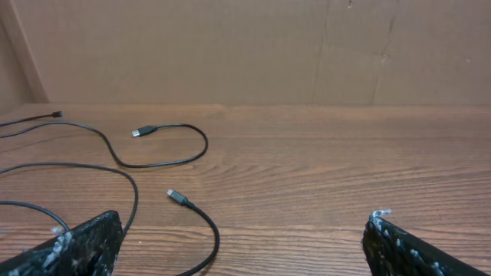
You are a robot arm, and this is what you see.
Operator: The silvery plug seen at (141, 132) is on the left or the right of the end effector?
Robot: left
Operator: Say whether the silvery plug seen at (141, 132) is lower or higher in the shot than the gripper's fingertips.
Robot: higher
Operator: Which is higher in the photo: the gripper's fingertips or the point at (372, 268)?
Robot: the gripper's fingertips
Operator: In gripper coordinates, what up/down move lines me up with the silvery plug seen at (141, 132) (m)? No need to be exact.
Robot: down: 0.13m
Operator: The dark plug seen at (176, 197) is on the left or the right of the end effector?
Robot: left
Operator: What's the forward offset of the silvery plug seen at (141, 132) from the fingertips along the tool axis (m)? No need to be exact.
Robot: 0.37m
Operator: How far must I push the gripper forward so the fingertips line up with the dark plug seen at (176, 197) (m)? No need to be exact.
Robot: 0.19m
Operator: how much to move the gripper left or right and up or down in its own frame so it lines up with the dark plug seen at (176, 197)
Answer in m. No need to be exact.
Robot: left: 0.09m / down: 0.14m
